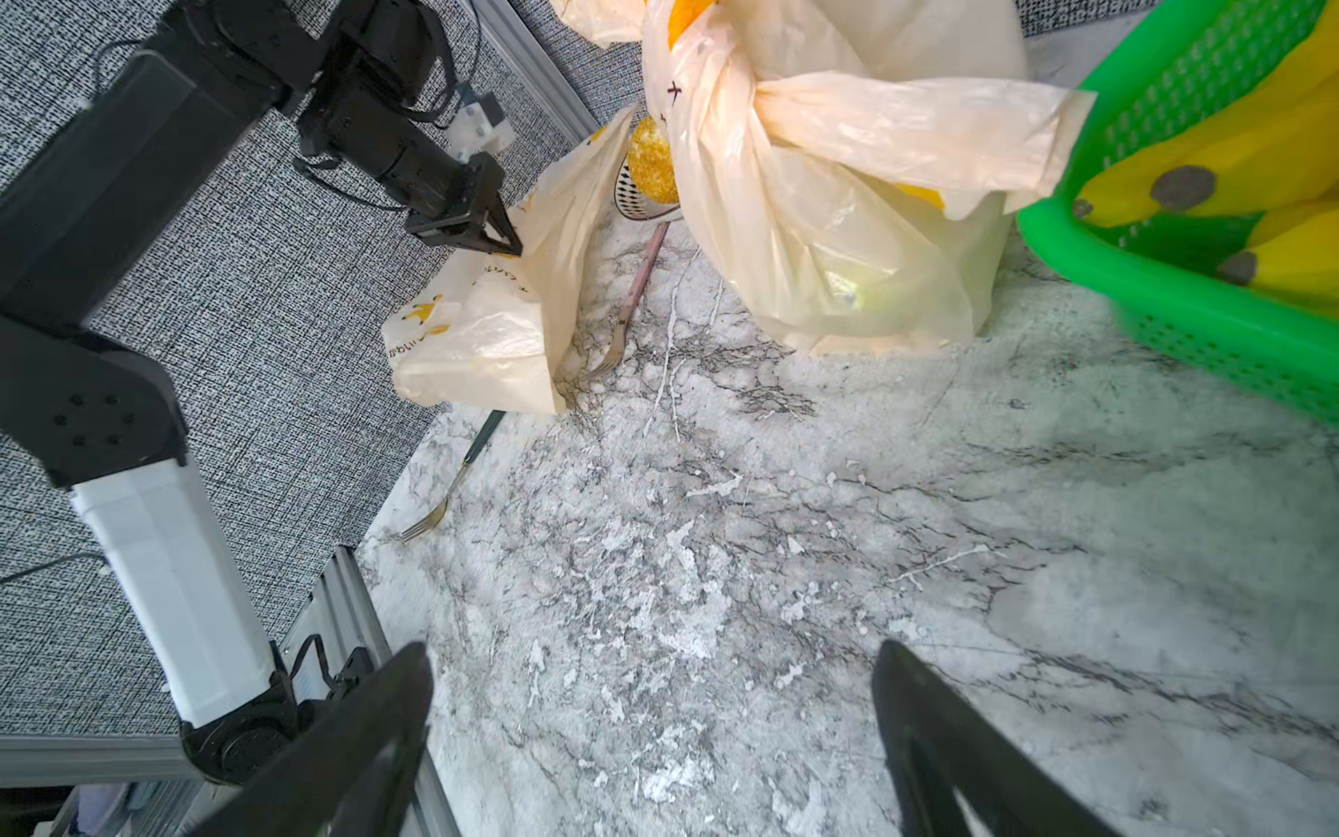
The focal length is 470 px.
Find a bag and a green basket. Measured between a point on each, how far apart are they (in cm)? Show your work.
Bag: pixel (853, 176), depth ≈ 20.0 cm
Green basket: pixel (1206, 47), depth ≈ 20.7 cm
Offset across the image ≈ 17.0 cm
Depth offset = 20.7 - 20.0 = 0.7 cm
Total distance = sqrt(offset across the image^2 + depth offset^2) = sqrt(17.0^2 + 0.7^2) = 17.0 cm
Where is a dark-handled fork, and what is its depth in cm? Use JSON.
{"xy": [429, 521], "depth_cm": 58.7}
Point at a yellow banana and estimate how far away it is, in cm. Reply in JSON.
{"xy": [1113, 201], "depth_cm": 18.8}
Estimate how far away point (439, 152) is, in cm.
41.6
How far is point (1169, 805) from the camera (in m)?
0.176
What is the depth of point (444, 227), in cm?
43.4
